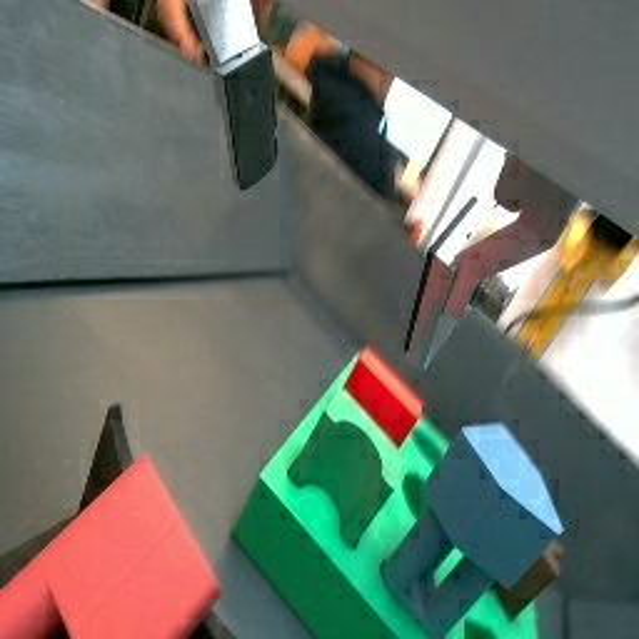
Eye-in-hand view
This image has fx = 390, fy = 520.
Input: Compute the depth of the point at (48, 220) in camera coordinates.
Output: 0.334 m
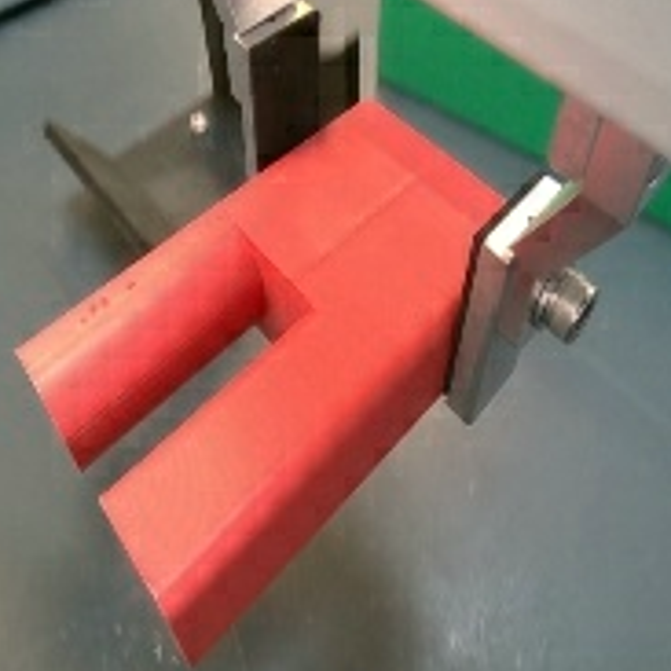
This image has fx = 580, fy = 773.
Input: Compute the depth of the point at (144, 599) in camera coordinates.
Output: 0.205 m
